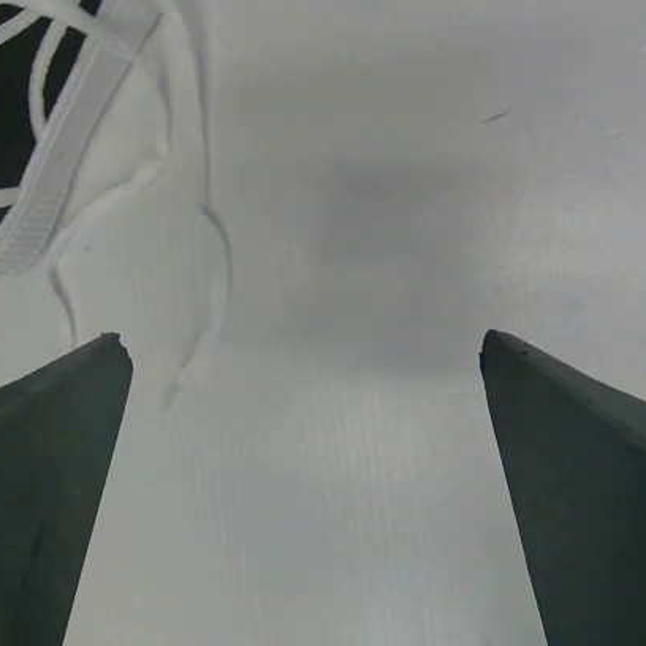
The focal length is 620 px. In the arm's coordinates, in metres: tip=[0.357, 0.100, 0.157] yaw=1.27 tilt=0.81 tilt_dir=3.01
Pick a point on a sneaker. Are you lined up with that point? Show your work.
Sneaker: at (21, 13)
Spot straight below the gripper: (361, 273)
Error right in the picture ≈ -0.133 m
Error up in the picture ≈ 0.109 m
Picture right, in the arm's axes = (cos(yaw), sin(yaw)) = (cos(1.27), sin(1.27)) = (0.296, 0.955)
Picture up, in the arm's axes = (-sin(yaw), cos(yaw)) = (-0.955, 0.296)
Move = error right * picture right + error up * picture up = -0.133 * (0.296, 0.955) + 0.109 * (-0.955, 0.296) = (-0.143, -0.095) m
Target = tip + move = (0.357, 0.100) + (-0.143, -0.095) = (0.214, 0.005) m
Length of the move = sqrt((-0.143)^2 + (-0.095)^2) = 0.172 m
Lined up (within 0.02 m)? 0.172 >= 0.02, so no
